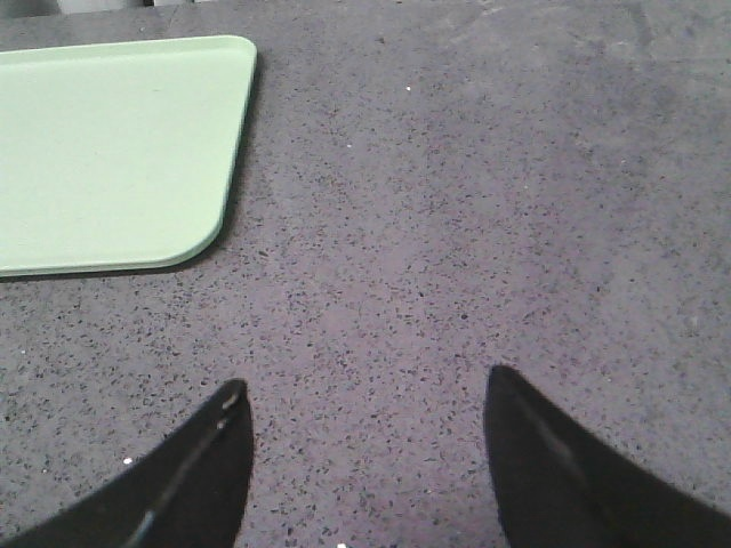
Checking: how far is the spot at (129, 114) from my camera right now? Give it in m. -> about 0.443 m
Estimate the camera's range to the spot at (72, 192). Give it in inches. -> about 15.1 in
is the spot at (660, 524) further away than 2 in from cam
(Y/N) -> Y
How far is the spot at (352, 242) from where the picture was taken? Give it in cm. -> about 33.7 cm
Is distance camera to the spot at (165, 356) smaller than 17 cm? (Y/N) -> N
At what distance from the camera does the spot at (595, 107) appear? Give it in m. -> about 0.408 m
